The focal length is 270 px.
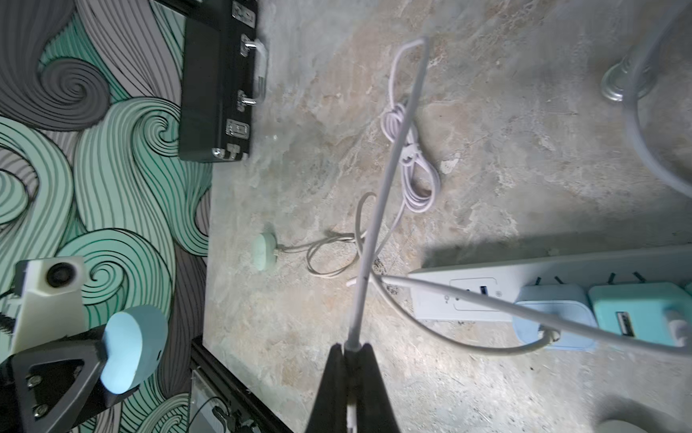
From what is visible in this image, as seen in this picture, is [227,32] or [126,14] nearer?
[227,32]

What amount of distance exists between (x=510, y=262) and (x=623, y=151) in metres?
0.113

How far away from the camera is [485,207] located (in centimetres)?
26.0

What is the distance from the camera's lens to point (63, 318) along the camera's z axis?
24.5 centimetres

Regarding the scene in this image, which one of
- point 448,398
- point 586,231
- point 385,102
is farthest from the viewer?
point 385,102

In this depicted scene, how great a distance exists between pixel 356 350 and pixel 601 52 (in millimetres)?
284

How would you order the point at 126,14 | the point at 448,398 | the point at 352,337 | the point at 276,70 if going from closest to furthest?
the point at 352,337, the point at 448,398, the point at 276,70, the point at 126,14

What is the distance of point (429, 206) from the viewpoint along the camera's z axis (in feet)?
0.971

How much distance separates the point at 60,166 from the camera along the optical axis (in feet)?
1.614

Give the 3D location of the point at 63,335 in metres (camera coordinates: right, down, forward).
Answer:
(-0.248, 0.097, 0.241)

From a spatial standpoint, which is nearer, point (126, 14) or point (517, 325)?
point (517, 325)

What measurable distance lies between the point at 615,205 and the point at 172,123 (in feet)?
2.474

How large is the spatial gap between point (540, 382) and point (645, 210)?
151mm

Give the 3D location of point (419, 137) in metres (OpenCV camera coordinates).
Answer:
(0.085, -0.084, 0.303)

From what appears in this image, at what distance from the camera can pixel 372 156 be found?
0.342 m

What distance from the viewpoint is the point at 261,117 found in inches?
19.89

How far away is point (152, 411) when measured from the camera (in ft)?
2.195

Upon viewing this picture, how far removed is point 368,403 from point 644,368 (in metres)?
0.251

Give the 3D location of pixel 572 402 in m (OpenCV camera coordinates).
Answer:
(0.182, 0.139, 0.221)

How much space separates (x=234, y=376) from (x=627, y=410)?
595 mm

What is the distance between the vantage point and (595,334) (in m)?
0.155

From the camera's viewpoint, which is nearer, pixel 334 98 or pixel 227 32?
pixel 334 98

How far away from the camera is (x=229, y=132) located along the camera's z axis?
1.616ft
